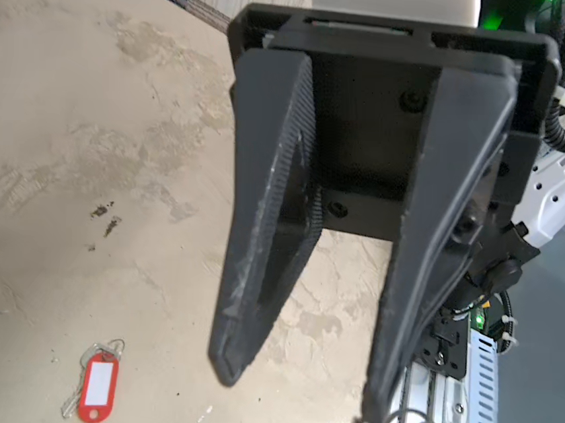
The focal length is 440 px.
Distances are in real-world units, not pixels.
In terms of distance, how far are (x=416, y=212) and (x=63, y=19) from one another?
0.62 m

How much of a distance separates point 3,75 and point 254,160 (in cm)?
50.4

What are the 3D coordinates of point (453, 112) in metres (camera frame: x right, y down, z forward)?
(0.044, -0.024, 0.108)

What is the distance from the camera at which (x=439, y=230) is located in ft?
0.32

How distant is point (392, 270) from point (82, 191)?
425 millimetres

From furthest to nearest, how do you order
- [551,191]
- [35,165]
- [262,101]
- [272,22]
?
[35,165] → [551,191] → [272,22] → [262,101]

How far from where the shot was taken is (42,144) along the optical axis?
482mm

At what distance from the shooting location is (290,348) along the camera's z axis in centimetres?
42.7

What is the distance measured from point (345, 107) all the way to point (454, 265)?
5.8cm

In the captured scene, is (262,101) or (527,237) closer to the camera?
(262,101)

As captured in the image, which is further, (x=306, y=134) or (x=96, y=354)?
(x=96, y=354)

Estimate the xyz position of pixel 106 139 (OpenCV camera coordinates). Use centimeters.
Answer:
(-17.8, -7.0, 51.1)

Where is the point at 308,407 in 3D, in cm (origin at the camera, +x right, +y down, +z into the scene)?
(2.5, 16.6, 39.8)

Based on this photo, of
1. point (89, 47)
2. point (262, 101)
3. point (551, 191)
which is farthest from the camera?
point (89, 47)

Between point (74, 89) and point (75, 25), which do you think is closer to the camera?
point (74, 89)

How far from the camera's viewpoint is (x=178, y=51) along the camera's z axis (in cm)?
64.4

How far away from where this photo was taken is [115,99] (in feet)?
1.81

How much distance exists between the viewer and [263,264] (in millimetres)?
107

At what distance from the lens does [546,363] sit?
511 mm

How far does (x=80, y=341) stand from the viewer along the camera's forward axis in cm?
37.9

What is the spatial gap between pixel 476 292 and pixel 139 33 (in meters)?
0.53

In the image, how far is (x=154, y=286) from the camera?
42.5 cm

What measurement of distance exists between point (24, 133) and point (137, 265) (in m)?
0.17
